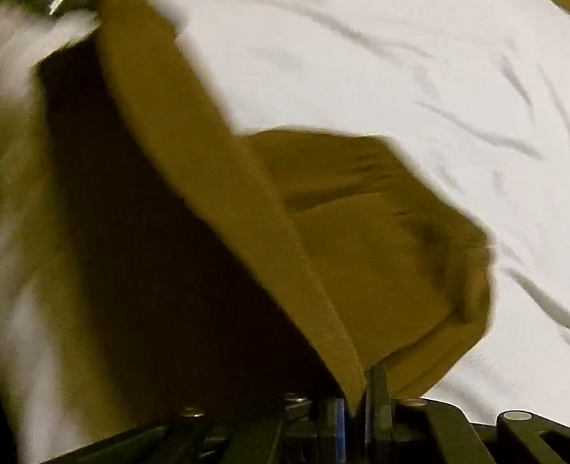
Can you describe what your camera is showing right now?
I see a brown, folded item that looks like cloth on a wrinkled white sheet, with part of it raised close to the camera and my dark gripper along the bottom edge.
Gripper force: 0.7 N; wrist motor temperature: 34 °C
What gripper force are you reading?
My gripper force reading is 0.7 N.
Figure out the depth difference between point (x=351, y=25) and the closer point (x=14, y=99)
0.247 meters
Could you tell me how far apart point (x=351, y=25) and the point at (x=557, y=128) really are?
0.324 meters
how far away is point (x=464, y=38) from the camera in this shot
0.671 meters
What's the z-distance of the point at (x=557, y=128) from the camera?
0.581 meters
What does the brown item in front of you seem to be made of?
It seems to be made of soft fabric.
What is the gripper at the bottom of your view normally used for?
It is normally used for grasping and holding things.
